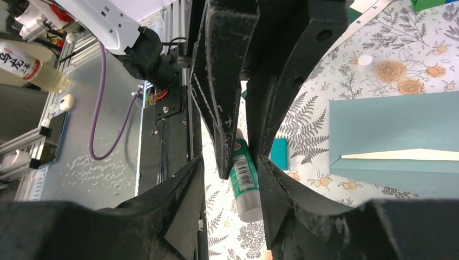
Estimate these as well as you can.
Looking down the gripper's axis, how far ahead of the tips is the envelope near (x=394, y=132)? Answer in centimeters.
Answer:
12.4 centimeters or so.
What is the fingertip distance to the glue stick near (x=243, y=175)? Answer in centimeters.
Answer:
Distance is 1.6 centimeters.
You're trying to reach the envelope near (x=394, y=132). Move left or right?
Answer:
For the envelope near (x=394, y=132), it's right.
